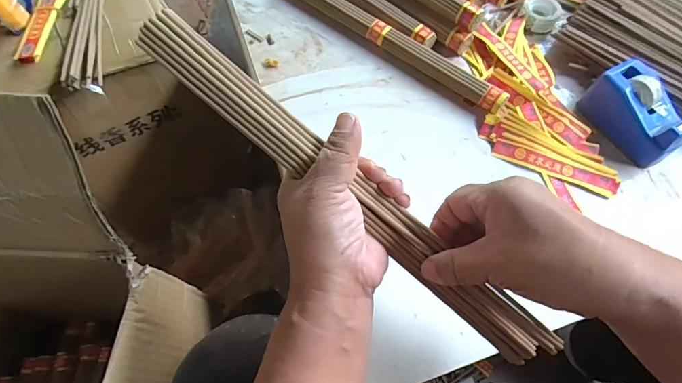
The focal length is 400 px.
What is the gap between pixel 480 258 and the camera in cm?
22.0

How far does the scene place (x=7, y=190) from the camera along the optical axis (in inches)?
12.64

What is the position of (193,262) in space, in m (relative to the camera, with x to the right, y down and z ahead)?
(-0.243, 0.118, 0.673)

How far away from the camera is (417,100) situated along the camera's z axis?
17.50 inches

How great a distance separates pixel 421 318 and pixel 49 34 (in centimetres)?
55.2

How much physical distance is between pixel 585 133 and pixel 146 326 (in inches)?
18.20

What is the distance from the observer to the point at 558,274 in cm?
19.2

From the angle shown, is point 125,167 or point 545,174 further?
point 125,167

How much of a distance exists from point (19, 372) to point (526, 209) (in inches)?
29.88

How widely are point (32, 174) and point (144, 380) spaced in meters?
0.193

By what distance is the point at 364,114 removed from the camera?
17.16 inches

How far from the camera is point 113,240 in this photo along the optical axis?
35.4 cm

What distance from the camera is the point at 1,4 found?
48.7 cm

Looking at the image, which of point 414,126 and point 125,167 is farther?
point 125,167

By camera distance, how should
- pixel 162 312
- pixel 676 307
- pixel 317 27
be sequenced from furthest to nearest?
pixel 317 27 > pixel 162 312 > pixel 676 307

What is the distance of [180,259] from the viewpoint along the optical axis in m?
0.670

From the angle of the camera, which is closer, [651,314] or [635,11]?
[651,314]

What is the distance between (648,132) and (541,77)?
4.66 inches

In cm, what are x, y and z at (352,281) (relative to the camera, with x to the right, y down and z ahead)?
(0.7, 5.2, 23.3)

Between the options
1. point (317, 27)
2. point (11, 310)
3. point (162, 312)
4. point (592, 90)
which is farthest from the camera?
point (11, 310)

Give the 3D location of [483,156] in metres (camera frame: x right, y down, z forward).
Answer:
(0.148, -0.036, 0.413)

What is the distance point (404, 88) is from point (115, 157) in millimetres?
446

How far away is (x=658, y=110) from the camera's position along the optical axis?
0.389 meters
